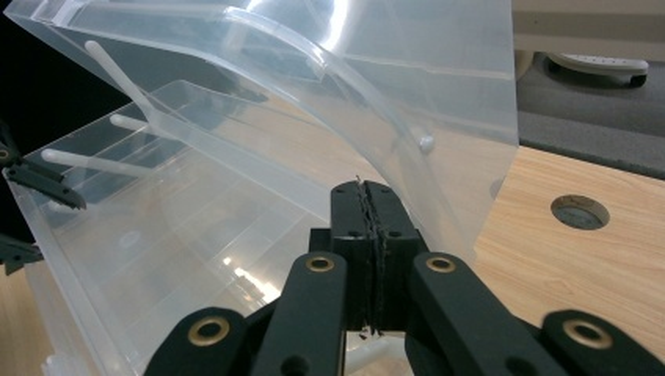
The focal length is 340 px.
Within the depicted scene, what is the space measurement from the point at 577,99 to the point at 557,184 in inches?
56.55

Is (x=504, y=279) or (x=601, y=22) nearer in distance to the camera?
(x=504, y=279)

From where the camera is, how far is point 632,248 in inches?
11.98

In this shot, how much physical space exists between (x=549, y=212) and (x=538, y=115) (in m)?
1.35

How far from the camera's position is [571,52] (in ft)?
3.77

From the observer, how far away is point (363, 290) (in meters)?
0.08

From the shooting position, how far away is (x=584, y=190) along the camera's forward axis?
36.4 cm

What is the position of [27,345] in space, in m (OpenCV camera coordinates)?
(-0.313, 0.163, 0.349)

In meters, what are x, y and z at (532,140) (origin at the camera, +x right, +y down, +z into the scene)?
(0.803, -0.190, 1.357)

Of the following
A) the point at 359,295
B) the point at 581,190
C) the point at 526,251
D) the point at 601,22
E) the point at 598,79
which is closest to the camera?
the point at 359,295

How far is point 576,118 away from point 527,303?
56.97 inches

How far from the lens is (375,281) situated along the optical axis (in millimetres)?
83

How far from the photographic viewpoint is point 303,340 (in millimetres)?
52

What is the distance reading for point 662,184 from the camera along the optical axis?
1.153ft

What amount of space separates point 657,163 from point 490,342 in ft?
5.09

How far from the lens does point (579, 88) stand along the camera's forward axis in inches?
60.56

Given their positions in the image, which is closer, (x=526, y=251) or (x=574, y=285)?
(x=574, y=285)

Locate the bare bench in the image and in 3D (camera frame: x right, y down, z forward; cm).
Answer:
[596, 267], at (23.3, 7.0, 29.8)
